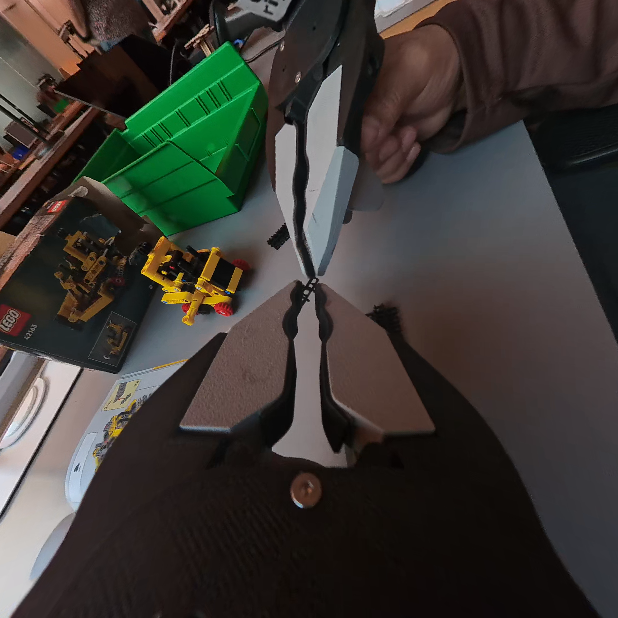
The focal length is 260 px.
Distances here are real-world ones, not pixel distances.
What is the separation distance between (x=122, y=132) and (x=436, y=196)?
0.56m

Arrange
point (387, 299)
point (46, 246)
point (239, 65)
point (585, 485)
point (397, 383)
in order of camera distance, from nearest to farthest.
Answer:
point (397, 383) → point (585, 485) → point (387, 299) → point (46, 246) → point (239, 65)

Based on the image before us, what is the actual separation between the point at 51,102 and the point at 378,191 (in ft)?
23.82

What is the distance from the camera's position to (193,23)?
9.069ft

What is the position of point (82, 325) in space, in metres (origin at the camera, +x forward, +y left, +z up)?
(0.256, 0.224, -0.016)

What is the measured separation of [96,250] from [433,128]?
12.95 inches

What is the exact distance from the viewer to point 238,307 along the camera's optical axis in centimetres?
24.7

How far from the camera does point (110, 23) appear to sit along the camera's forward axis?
1.69 m

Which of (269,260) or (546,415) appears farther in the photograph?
(269,260)

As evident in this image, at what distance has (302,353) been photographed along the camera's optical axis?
0.626ft

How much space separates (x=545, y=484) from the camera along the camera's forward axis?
0.11 metres

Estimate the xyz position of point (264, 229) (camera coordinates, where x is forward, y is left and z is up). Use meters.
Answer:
(0.286, 0.050, 0.088)

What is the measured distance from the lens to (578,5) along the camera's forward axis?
0.16 m

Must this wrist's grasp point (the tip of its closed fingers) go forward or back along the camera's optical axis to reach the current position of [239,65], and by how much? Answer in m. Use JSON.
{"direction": "forward", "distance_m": 0.198}

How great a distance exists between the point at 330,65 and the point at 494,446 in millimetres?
178

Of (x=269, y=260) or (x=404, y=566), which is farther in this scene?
(x=269, y=260)

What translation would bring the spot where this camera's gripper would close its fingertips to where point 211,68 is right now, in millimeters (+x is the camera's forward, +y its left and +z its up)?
(207, 135, 318)

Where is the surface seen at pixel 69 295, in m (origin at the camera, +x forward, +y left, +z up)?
(0.247, 0.228, 0.013)

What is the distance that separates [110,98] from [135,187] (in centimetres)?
56.1

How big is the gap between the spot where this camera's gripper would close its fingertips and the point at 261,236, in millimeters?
154

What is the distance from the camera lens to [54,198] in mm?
261

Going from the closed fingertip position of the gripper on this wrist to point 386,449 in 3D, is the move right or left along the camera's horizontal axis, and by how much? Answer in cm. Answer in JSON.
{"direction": "right", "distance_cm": 1.9}

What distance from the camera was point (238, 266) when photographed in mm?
254

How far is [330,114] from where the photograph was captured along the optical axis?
13.2 cm

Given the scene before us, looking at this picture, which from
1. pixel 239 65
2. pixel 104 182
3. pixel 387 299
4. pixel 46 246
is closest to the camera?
pixel 387 299

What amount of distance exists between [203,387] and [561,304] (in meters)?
0.17

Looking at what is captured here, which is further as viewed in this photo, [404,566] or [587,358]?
[587,358]
